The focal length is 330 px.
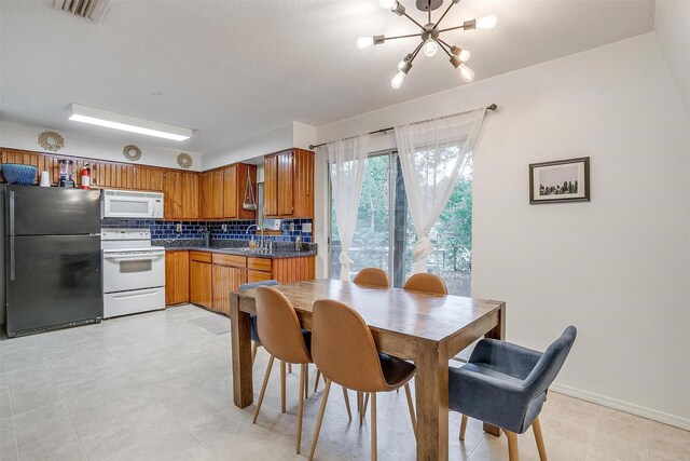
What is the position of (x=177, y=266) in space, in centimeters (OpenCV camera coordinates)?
(-263, 56, 524)

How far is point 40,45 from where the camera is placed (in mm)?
2348

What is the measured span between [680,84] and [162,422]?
3846mm

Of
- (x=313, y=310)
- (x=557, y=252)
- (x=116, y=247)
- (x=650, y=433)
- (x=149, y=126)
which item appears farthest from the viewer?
(x=116, y=247)

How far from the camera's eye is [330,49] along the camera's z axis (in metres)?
2.41

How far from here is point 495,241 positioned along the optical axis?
2883 millimetres

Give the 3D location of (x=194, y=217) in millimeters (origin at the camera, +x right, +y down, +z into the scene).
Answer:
(-2587, -223, 5750)

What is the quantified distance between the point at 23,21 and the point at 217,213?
353cm

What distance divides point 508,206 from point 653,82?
3.90 ft

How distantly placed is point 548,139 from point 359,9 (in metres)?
1.74

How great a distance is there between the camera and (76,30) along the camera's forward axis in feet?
7.18

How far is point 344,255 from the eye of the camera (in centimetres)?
388

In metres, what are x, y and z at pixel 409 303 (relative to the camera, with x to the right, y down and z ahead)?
(0.39, 0.44, 2.01)

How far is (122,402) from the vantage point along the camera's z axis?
2385mm

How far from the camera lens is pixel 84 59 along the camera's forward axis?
8.41ft

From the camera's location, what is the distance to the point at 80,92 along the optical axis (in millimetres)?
3168

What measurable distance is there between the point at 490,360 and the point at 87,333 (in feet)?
14.4

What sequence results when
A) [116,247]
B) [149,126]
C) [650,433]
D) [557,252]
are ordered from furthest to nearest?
[116,247]
[149,126]
[557,252]
[650,433]

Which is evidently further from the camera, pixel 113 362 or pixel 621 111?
pixel 113 362

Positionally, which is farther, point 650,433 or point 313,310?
point 650,433

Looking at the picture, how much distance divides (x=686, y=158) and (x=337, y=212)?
115 inches

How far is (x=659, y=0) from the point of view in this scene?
184 centimetres
